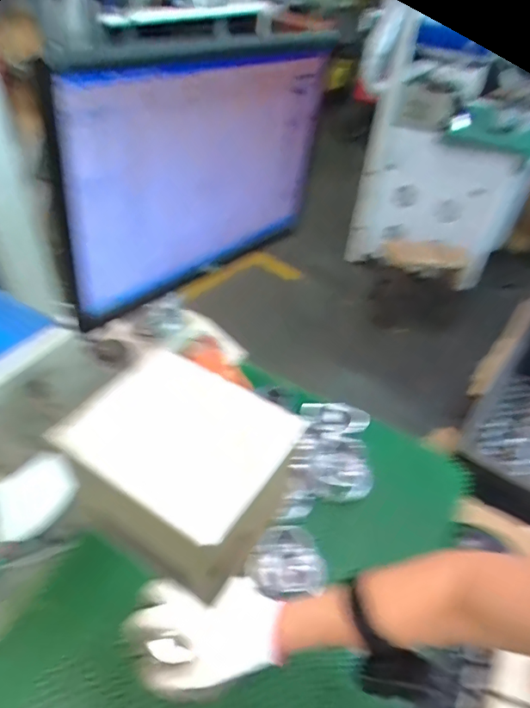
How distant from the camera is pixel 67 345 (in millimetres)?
352

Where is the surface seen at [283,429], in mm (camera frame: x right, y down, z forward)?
(11, 46, 298)

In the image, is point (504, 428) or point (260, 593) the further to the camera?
point (504, 428)

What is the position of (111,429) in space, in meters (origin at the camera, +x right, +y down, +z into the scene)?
(-0.090, 0.044, 0.284)

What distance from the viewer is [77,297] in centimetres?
54.7

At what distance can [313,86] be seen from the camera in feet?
2.093

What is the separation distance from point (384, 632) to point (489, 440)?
3.196 ft

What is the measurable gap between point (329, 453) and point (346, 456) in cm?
2.6

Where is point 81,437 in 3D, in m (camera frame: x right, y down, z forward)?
(-0.103, 0.047, 0.272)

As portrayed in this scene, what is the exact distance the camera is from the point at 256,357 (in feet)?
7.397

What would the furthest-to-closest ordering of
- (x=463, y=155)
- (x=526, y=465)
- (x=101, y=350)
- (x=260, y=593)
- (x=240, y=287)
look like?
(x=240, y=287), (x=463, y=155), (x=526, y=465), (x=101, y=350), (x=260, y=593)

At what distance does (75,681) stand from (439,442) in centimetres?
151.9

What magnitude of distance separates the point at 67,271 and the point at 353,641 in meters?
0.461

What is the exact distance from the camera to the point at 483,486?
32.70 inches

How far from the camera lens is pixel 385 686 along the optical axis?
0.435 meters

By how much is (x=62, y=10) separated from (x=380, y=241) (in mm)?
1566

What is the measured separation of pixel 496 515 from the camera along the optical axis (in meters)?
0.748

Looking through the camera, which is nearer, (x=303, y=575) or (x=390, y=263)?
(x=303, y=575)

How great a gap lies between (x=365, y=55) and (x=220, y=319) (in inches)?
46.12

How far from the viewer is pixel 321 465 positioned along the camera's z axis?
2.299 ft

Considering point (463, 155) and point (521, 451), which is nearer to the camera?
point (521, 451)

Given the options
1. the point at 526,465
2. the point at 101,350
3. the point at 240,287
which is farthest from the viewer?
the point at 240,287

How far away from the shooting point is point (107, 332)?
0.894m
